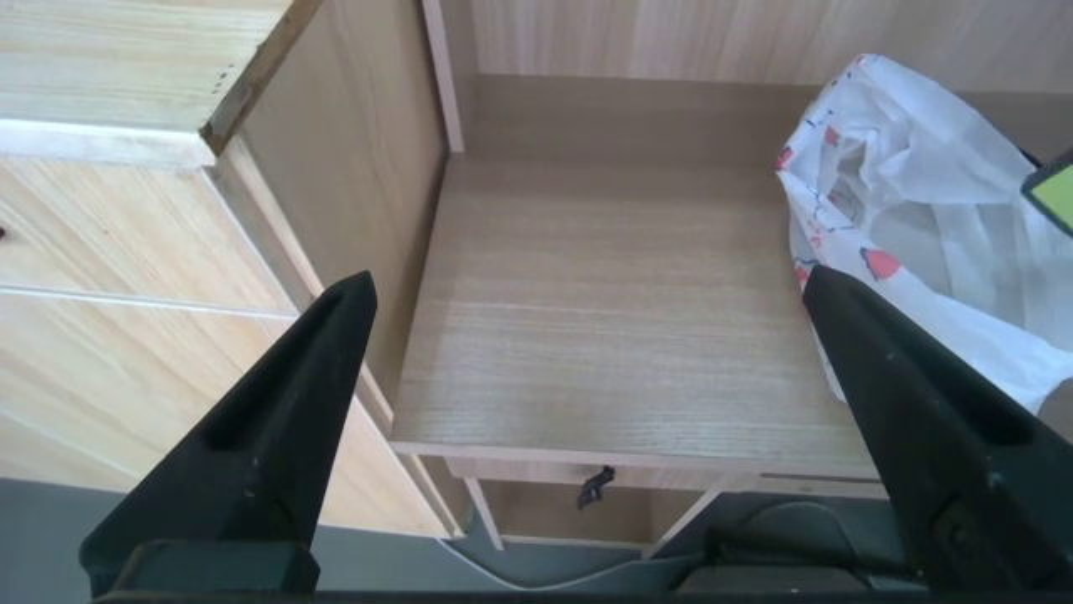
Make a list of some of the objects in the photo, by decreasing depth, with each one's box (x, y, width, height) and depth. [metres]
white plastic bag: [778, 55, 295, 358]; 0.544 m
light wooden cabinet: [392, 0, 681, 555]; 0.477 m
light wooden cabinet: [0, 0, 469, 537]; 0.264 m

